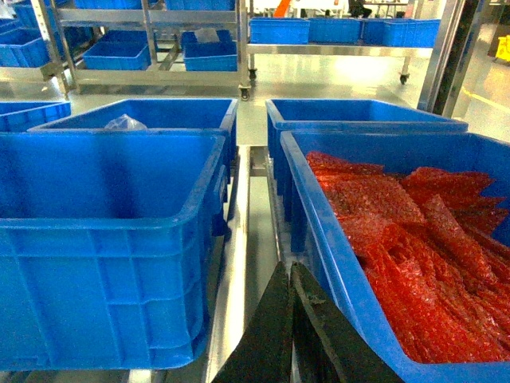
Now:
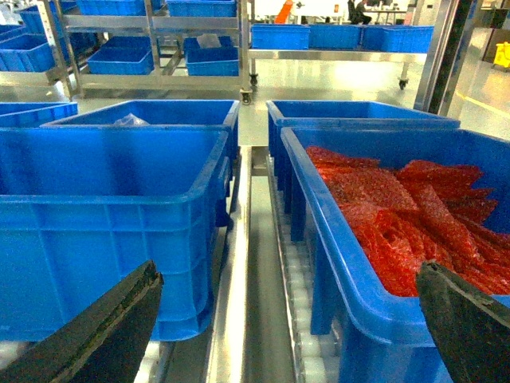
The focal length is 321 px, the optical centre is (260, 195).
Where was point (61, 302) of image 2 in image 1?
[44, 331]
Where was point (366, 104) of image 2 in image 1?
[368, 104]
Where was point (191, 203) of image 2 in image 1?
[182, 227]
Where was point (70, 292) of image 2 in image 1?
[53, 320]
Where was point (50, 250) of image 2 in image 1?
[29, 278]
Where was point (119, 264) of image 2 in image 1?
[105, 291]
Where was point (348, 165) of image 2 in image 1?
[351, 171]
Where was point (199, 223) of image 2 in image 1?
[192, 245]
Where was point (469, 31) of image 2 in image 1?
[478, 25]
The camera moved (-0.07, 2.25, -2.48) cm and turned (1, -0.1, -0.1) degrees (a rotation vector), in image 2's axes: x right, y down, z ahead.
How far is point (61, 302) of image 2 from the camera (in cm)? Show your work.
Same point in image 1: (44, 331)
Lens distortion: small
Without the rotation = (44, 331) rotated by (-1, 0.1, 0.1) degrees = (43, 337)
Disparity in y = 337 - 302 = 35 px
Pixels from centre = 337 - 195 = 142 px
Depth = (focal length * move down - pixels from centre * move ahead) / disparity = (321 * 2.25 - 142 * (-2.48)) / 35 = (722.25 - (-352.16)) / 35 = 1074.41 / 35 = 30.7 cm
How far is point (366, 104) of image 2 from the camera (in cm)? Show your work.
Same point in image 1: (368, 104)
Lens distortion: small
Without the rotation = (368, 104) rotated by (-1, 0.1, 0.1) degrees = (368, 110)
Disparity in y = 110 - 104 = 6 px, too small to triangulate
Depth: about 105.0 cm
